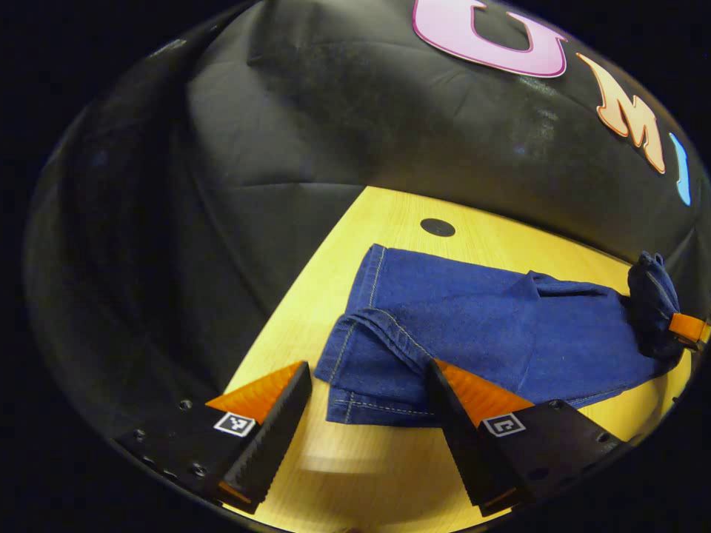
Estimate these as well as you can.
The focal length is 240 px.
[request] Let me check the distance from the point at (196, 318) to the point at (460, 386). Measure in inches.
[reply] Taking depth into account, the point at (196, 318) and the point at (460, 386) are 22.3 inches apart.
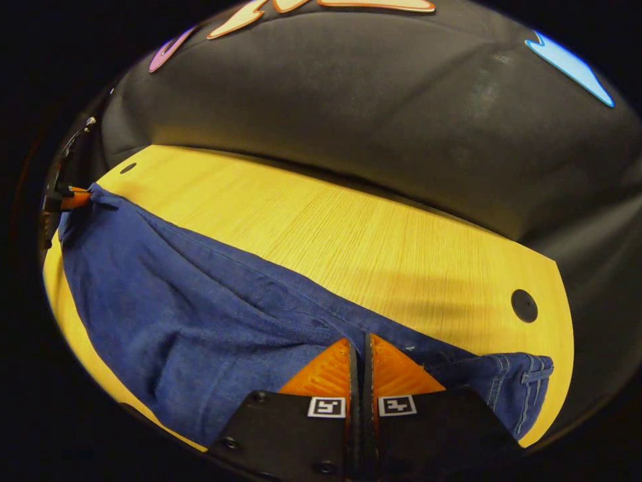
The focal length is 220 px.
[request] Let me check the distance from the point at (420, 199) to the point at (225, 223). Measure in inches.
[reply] Taking depth into account, the point at (420, 199) and the point at (225, 223) are 9.8 inches apart.
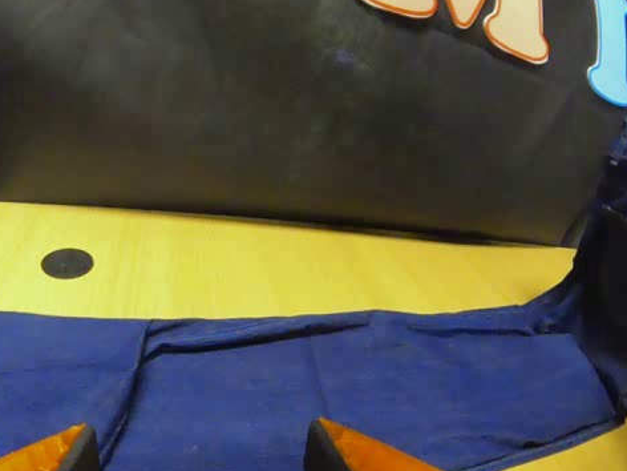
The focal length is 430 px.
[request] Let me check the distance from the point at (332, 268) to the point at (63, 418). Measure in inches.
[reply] Taking depth into account, the point at (332, 268) and the point at (63, 418) are 13.4 inches apart.
